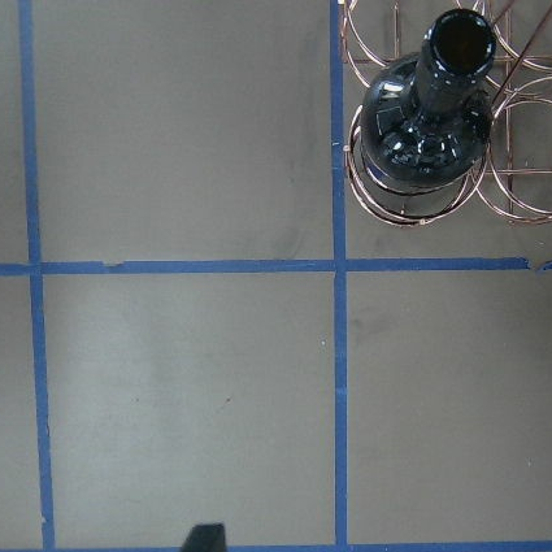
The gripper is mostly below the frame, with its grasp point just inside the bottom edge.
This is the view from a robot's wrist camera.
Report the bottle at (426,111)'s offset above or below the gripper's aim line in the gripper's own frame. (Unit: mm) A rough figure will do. Up by 141 mm
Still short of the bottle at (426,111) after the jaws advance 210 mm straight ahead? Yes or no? No
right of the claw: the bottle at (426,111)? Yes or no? Yes
